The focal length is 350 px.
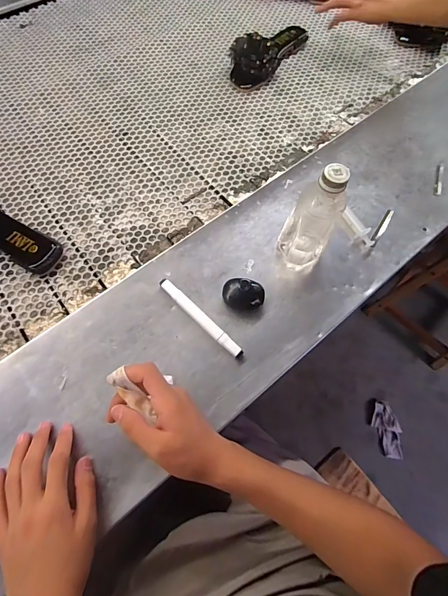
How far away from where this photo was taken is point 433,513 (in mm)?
1115

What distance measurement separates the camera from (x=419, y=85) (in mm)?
692

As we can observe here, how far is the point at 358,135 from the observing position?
2.077ft

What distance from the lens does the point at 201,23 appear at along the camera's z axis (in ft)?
2.712

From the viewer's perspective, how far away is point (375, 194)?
1.953 ft

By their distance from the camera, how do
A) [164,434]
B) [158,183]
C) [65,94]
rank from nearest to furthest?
[164,434] → [158,183] → [65,94]

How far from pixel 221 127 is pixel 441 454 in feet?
3.833

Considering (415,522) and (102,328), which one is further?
(415,522)

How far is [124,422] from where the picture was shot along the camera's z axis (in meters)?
0.371

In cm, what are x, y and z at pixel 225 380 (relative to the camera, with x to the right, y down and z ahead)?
(0.0, 10.3, 46.5)

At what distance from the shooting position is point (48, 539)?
35.4 cm

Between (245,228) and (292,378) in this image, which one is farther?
(292,378)

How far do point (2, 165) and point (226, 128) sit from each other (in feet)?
1.475

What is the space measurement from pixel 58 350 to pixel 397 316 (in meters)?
1.146

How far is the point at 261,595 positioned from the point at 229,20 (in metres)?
1.141

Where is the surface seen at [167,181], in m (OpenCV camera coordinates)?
(-0.107, -0.220, 0.617)

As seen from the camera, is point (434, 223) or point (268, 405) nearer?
point (434, 223)

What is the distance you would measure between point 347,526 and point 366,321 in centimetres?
100.0

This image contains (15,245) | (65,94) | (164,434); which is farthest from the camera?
(65,94)

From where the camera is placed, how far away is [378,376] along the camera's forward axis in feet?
3.970

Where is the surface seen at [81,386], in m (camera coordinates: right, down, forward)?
(-0.187, 0.112, 0.454)

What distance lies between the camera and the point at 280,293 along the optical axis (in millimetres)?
519

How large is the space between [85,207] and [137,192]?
0.315 ft
